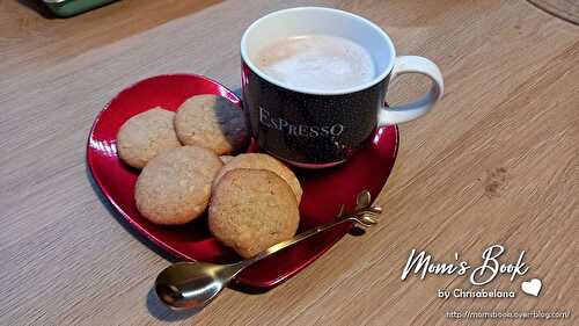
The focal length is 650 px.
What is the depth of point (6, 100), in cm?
44.9
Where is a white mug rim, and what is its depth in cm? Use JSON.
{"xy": [310, 89], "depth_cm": 33.7}
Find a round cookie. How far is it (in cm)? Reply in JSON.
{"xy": [253, 210], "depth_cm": 33.7}
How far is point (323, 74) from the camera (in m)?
0.380
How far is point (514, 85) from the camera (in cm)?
47.2
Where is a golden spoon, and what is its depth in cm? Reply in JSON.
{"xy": [220, 275], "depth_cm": 32.6}
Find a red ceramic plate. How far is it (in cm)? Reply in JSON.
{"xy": [196, 232], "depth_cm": 35.8}
